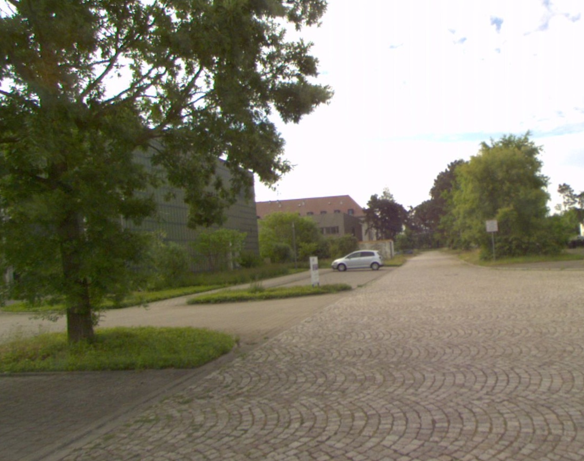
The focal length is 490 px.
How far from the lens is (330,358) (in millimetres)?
7567

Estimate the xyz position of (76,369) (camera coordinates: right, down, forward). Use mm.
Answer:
(-2987, 2070, 8161)

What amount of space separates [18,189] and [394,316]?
739 cm

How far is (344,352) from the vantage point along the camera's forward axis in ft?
25.8

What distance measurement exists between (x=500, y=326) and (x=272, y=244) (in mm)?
52332

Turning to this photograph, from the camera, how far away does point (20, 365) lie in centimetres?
888

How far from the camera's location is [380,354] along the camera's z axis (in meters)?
7.36

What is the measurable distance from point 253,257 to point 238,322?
29435mm

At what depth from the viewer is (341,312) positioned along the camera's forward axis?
13.0m

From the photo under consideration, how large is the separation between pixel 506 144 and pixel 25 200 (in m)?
35.9

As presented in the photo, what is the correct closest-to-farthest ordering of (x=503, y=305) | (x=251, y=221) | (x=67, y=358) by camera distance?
1. (x=67, y=358)
2. (x=503, y=305)
3. (x=251, y=221)

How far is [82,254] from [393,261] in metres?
43.4

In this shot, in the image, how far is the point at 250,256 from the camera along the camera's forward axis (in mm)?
42459

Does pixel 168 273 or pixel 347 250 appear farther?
pixel 347 250

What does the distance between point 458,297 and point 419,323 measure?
4.50 metres

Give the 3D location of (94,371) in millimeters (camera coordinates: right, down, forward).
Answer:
(-2573, 1982, 7639)

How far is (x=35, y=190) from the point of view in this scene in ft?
30.4

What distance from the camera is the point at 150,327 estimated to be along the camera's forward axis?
43.1 feet

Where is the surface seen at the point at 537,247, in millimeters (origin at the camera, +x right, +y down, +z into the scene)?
(16546, 1039, 29862)

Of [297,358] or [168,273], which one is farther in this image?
[168,273]

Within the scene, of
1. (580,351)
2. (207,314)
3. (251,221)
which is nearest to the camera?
(580,351)

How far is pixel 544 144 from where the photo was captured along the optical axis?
36853 millimetres

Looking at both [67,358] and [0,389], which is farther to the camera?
[67,358]
